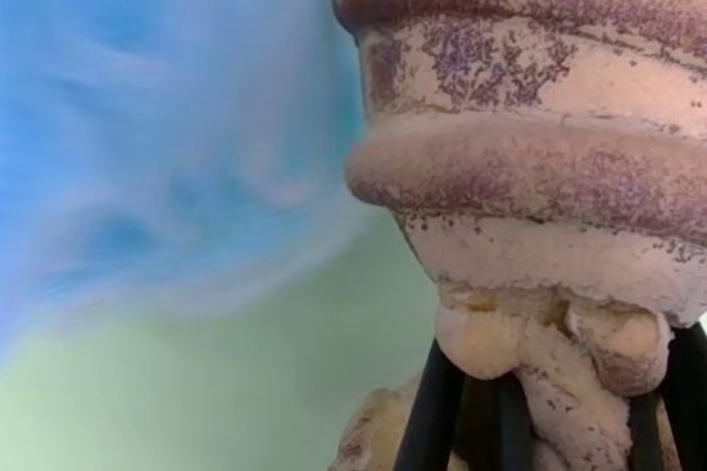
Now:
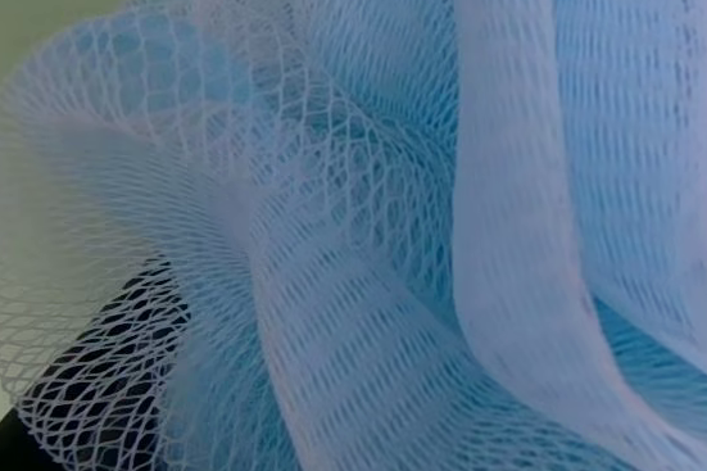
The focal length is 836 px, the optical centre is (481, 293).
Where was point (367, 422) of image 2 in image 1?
out of view
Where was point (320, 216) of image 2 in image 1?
out of view
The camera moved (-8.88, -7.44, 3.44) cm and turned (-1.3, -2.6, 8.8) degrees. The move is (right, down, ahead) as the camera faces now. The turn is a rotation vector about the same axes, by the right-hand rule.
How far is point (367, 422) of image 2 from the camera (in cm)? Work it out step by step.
Match in image 1: out of view, so can't triangulate
Estimated depth ≈ 6.3 cm
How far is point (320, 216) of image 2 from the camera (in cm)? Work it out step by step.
Match in image 1: out of view, so can't triangulate
Estimated depth ≈ 6.6 cm
